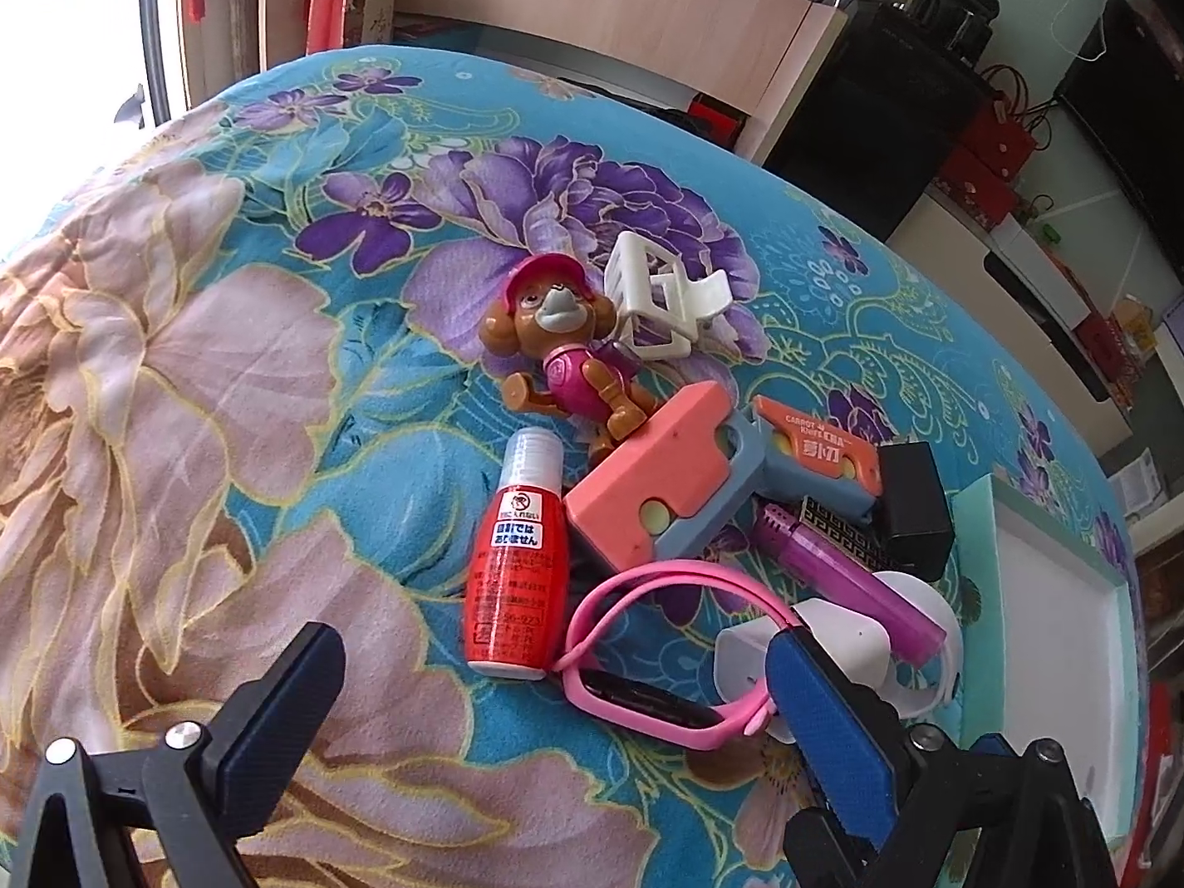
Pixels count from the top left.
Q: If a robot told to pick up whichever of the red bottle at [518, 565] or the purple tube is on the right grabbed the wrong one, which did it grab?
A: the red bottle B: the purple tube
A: A
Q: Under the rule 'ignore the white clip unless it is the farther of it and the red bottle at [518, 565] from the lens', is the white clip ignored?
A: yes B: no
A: B
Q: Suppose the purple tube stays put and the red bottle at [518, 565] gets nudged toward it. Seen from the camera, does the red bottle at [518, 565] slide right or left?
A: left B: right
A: B
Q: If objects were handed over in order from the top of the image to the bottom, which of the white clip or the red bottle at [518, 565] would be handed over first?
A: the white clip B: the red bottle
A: A
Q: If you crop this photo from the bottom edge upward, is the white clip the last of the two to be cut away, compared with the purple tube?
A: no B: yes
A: B
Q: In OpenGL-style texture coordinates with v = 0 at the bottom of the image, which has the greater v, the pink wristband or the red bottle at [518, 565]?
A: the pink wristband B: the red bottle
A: B
